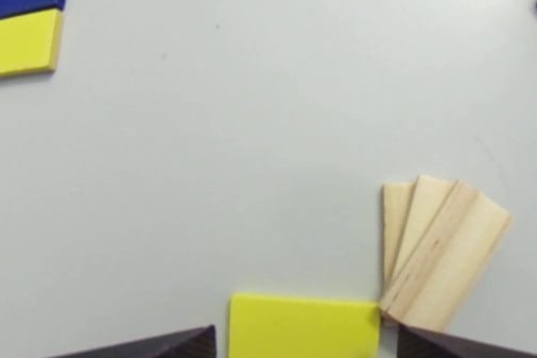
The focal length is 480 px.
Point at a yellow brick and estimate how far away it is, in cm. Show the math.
Pixel: (302, 336)
Opposite edges: (227, 331), (378, 340)
Size in the image = sqrt((378 - 227)^2 + (340 - 331)^2) = 151 px
True size ≈ 4.2 cm
Depth = focal length * true size / size in the image = 480 * 4.2 / 151 = 13.4 cm
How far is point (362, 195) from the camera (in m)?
0.136
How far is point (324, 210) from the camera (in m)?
0.136
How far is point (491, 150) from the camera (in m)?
0.134
